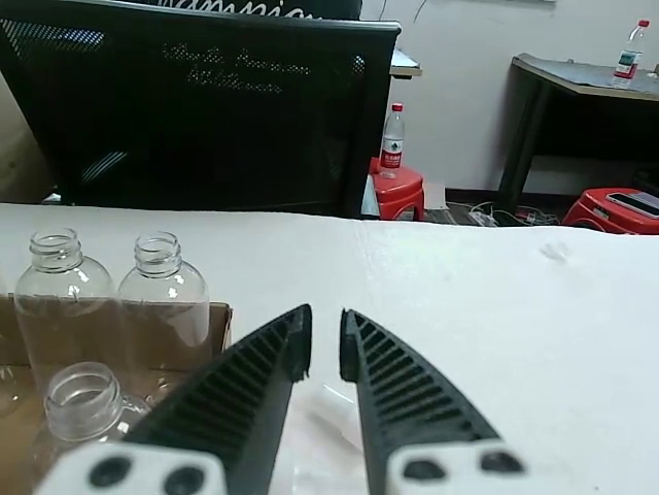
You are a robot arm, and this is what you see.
Need the closer of the dark desk near column 587, row 77 and pixel column 114, row 351 to the camera.
Pixel column 114, row 351
Depth of pixel column 352, row 129 from the viewer? Roughly is fine.
Approx. 0.65 m
So how far away from us is pixel column 474, row 220 in this picture? Roughly is fine.
Approx. 2.18 m
Report the depth value at pixel column 108, row 166. Roughly is fine.
Approx. 0.64 m
